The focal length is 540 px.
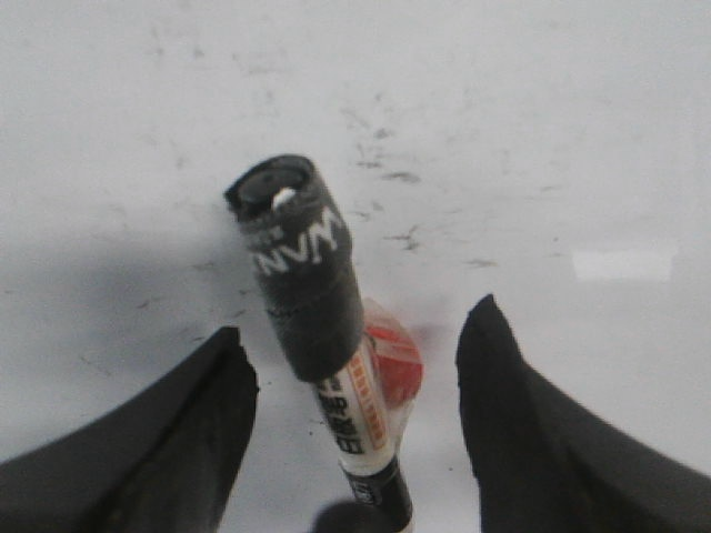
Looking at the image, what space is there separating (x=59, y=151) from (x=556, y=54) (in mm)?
105

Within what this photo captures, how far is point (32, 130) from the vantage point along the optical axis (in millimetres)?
117

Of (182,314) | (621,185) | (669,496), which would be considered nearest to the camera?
(669,496)

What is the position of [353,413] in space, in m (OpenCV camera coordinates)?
(-0.001, 0.040, 0.126)

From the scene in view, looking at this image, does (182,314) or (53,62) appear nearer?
(53,62)

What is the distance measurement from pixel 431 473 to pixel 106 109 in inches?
5.74

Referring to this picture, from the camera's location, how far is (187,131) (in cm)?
11.6

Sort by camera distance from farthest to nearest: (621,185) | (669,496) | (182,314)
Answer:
1. (182,314)
2. (621,185)
3. (669,496)

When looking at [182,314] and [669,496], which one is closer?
[669,496]

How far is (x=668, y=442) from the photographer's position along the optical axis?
0.167 metres

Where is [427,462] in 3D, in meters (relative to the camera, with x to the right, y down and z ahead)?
(0.023, 0.072, 0.178)

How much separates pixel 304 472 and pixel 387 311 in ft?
0.249

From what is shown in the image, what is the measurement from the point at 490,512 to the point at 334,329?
0.045 meters

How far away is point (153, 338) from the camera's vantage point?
150mm

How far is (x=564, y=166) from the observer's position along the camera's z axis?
0.119 meters

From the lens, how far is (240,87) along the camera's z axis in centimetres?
11.1

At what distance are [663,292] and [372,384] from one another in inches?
3.00

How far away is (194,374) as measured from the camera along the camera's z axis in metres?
0.095

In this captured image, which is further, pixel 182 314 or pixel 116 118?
pixel 182 314

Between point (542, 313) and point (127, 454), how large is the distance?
0.347ft

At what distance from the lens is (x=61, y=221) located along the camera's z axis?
0.425 ft

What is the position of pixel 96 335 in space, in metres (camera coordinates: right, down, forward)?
(-0.071, 0.026, 0.150)

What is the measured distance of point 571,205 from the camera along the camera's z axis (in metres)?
0.125
